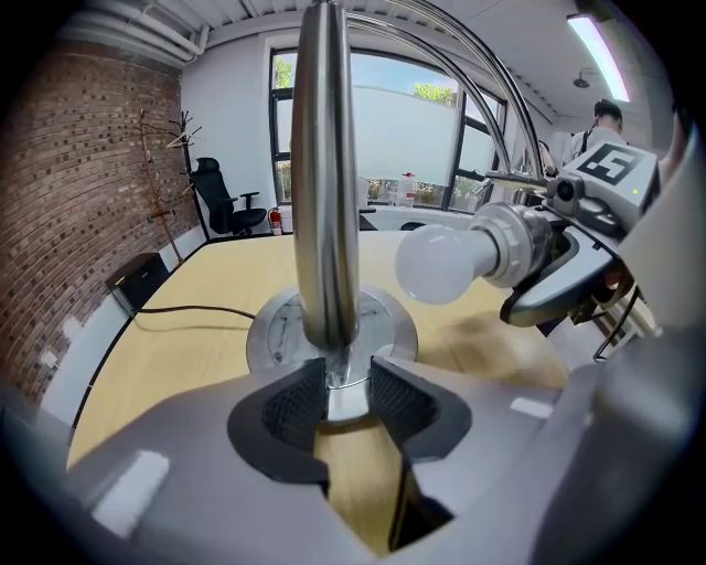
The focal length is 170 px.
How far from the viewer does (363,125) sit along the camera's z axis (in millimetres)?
1705

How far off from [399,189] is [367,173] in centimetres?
49.6

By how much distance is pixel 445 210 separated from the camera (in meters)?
2.460

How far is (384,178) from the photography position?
84.24 inches

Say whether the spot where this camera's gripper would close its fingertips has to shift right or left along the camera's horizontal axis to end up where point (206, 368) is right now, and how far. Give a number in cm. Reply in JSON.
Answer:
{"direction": "left", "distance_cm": 15.0}

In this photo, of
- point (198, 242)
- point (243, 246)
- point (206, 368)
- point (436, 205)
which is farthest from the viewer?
point (436, 205)

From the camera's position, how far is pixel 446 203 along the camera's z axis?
240.2 centimetres

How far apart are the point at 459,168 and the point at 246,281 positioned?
3.237 meters

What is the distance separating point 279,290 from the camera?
22.7cm

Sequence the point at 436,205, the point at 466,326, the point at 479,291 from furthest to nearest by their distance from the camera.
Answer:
the point at 436,205, the point at 479,291, the point at 466,326

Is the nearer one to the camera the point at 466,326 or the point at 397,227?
the point at 466,326

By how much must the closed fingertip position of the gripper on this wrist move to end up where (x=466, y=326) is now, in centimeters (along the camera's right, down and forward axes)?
(13.6, 0.5, 6.7)

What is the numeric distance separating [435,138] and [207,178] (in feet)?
9.789

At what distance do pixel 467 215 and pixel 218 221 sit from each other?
359.1 cm

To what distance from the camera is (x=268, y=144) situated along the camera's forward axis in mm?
1613

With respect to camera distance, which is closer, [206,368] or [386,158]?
[206,368]

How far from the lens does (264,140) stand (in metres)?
1.479

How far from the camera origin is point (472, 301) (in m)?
0.211

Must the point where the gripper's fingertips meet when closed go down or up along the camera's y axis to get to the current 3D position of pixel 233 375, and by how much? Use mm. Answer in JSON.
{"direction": "down", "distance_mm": 37}

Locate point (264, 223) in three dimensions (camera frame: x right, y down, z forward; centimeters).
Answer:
(-113.3, -74.3, 202.7)

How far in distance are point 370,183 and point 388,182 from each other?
0.276m

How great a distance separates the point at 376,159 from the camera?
198.3 centimetres

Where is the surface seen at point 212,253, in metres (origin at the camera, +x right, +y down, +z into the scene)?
(-0.325, -0.061, 0.329)

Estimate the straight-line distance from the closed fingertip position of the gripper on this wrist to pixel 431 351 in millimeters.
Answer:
91

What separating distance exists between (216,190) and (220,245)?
1.799 meters

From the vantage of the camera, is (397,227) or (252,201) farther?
(397,227)

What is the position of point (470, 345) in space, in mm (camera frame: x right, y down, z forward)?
(135, 75, 153)
